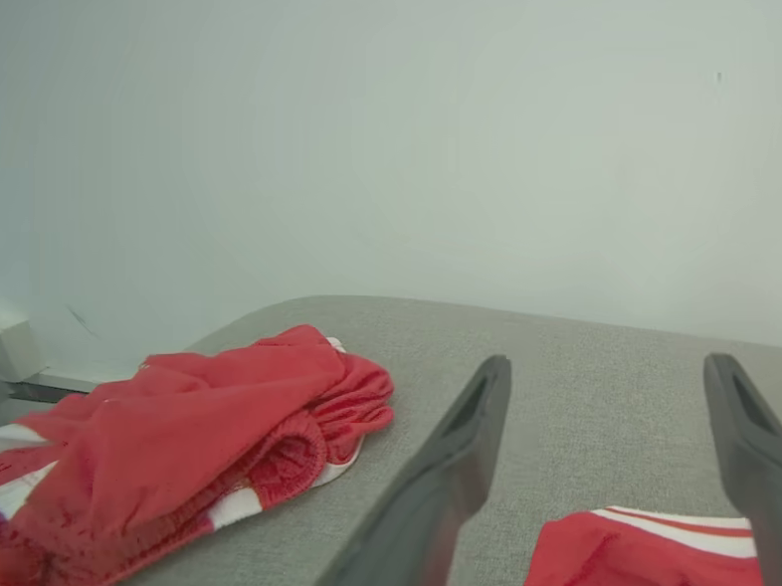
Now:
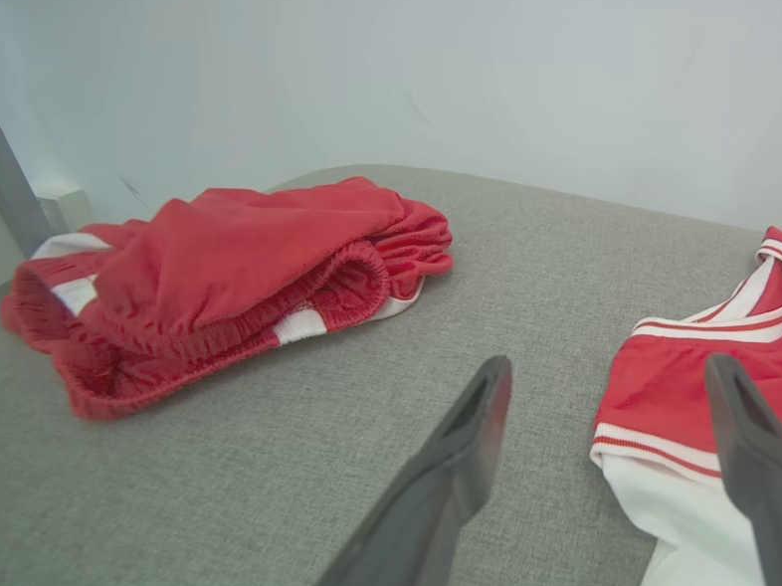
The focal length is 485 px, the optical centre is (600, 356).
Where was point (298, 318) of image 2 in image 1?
[234, 500]
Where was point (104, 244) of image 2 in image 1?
[41, 438]
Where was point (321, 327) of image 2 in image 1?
[257, 507]
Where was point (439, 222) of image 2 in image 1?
[379, 376]
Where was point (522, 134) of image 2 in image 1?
[470, 255]
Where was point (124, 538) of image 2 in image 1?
out of view
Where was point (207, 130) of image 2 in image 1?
[158, 262]
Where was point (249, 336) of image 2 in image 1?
[183, 523]
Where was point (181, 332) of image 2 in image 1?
[113, 537]
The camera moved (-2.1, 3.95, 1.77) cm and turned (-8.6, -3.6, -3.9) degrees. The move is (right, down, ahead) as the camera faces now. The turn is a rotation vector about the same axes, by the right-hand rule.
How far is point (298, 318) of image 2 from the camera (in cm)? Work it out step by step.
In image 1: (234, 500)
Lens distortion: too large to triangulate
Estimated depth: about 22.3 cm
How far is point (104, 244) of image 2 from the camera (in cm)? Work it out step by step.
In image 1: (41, 438)
Lens distortion: too large to triangulate
Estimated depth: about 21.1 cm
